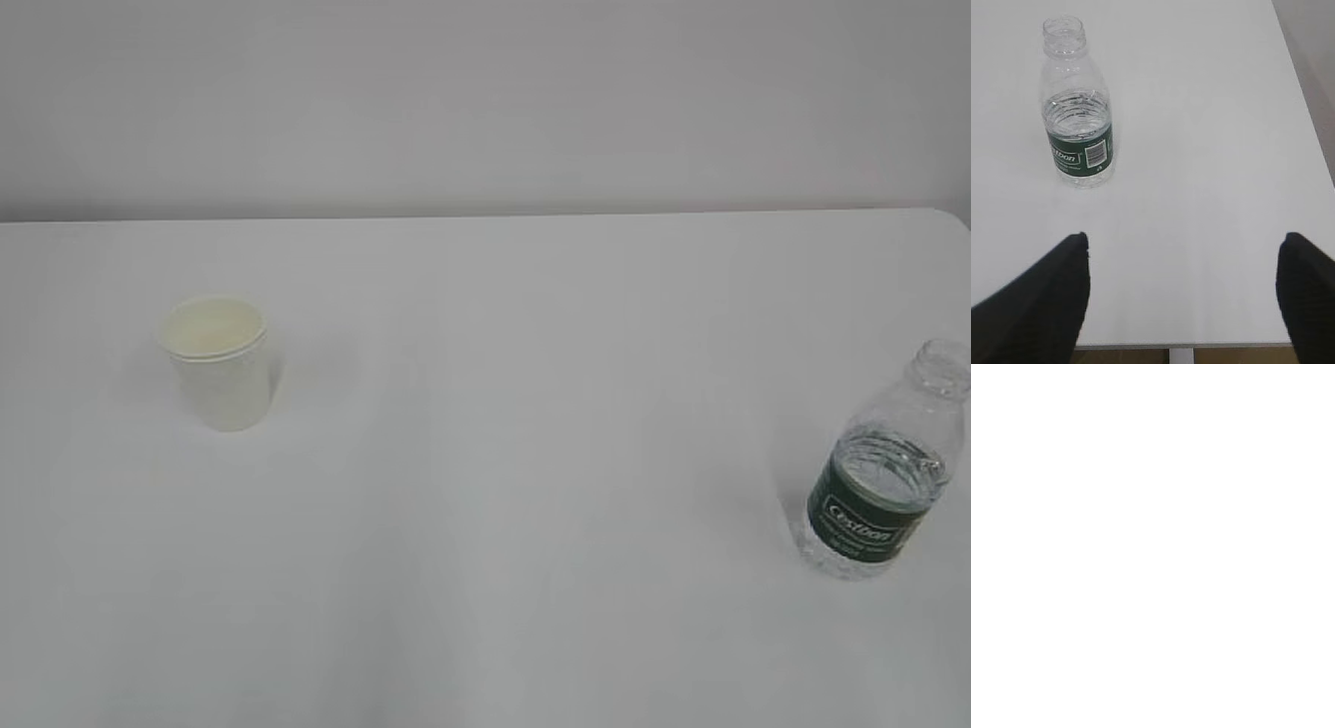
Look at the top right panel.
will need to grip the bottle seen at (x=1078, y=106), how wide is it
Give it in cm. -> 5.5 cm
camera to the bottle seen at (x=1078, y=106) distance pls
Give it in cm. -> 30.9 cm
